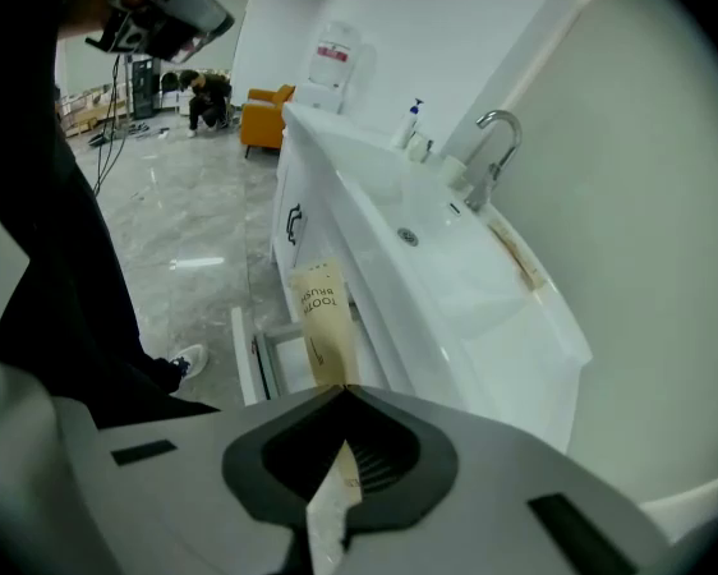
Looking through the camera, pixel <275, 267> is about 102.4 centimeters away.
The z-distance from the camera to pixel <484, 176> is 43.6 centimeters.
Of pixel <486, 249> and pixel <396, 248>, the one sitting further away is pixel <486, 249>.
Depth comparison of pixel <210, 161> and pixel <367, 252>: the farther is pixel <210, 161>.
